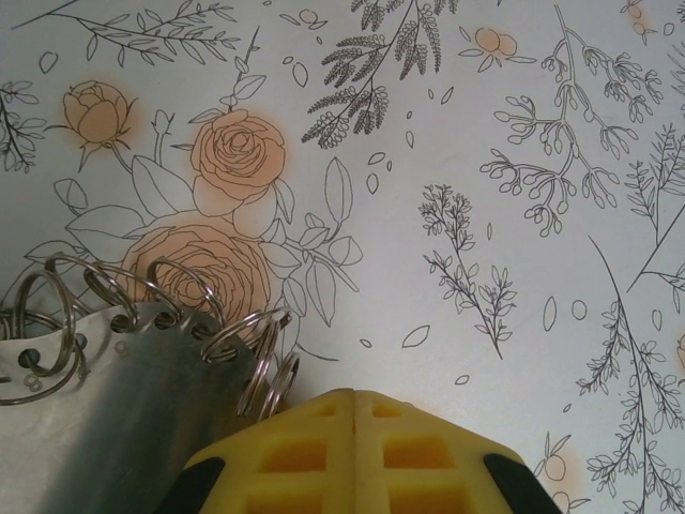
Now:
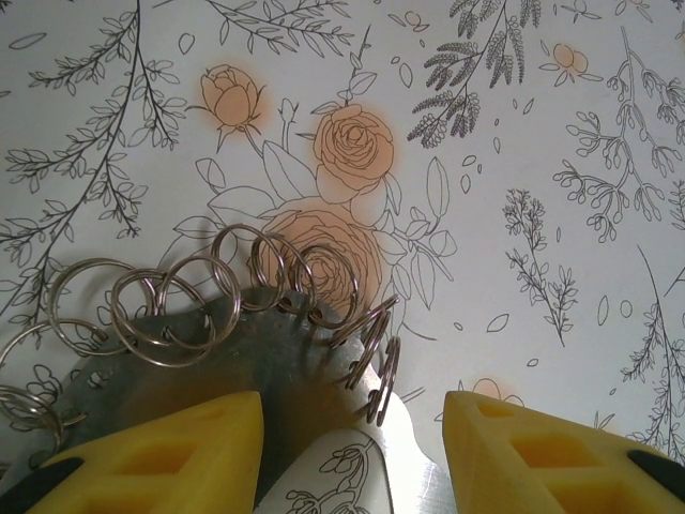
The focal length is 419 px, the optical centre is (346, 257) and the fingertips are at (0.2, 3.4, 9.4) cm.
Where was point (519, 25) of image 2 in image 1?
[433, 12]
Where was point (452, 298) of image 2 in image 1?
[357, 311]
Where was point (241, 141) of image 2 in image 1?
[107, 158]
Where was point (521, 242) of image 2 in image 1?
[443, 243]
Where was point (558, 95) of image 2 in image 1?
[482, 81]
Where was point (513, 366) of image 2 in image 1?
[437, 386]
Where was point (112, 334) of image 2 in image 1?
out of view
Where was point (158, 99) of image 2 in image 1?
[14, 121]
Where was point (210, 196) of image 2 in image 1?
[69, 218]
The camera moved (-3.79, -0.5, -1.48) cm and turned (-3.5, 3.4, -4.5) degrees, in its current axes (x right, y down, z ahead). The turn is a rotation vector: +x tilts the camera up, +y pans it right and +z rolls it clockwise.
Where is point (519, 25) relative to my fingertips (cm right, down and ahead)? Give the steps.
Match in image 1: (433, 12)
Lens distortion: small
With the camera's turn undone = (433, 12) rotated by (3.5, -3.4, 4.5) degrees = (431, -13)
Shift in x = 431 - 519 = -88 px
Pixels from centre = 431 - 346 = 85 px
Depth = (focal length · move right - pixels from centre · move ahead) / shift = (419 · (-3.79) - 85 · (-1.48)) / (-88) = (-1588.01 - (-125.8)) / (-88) = -1462.21 / (-88) = 16.6 cm
Right of the camera ≈ 7.0 cm
Down from the camera ≈ -9.3 cm
From the fingertips = (right, down, depth) - fingertips = (7.0, -9.3, 16.6) - (0.2, 3.4, 9.4) = (6.8, -12.7, 7.2) cm
If I closed now, would that point be between the fingertips? no
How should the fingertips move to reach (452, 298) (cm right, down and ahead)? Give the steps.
Match in image 1: (357, 311)
Lens distortion: small
With the camera's turn undone = (357, 311) rotated by (3.5, -3.4, 4.5) degrees = (329, 285)
Shift in x = 329 - 452 = -123 px
Pixels from centre = 329 - 346 = -17 px
Depth = (focal length · move right - pixels from centre · move ahead) / shift = (419 · (-3.79) - (-17) · (-1.48)) / (-123) = (-1588.01 - 25.16) / (-123) = -1613.17 / (-123) = 13.1 cm
Right of the camera = (x - centre x) · depth / focal length = (452 - 346) · 13.1 / 419 = 3.3 cm
Down from the camera = (y - centre y) · depth / focal length = (298 - 257) · 13.1 / 419 = 1.3 cm
From the fingertips = (right, down, depth) - fingertips = (3.3, 1.3, 13.1) - (0.2, 3.4, 9.4) = (3.1, -2.1, 3.7) cm
If I closed now, would that point be between the fingertips? no
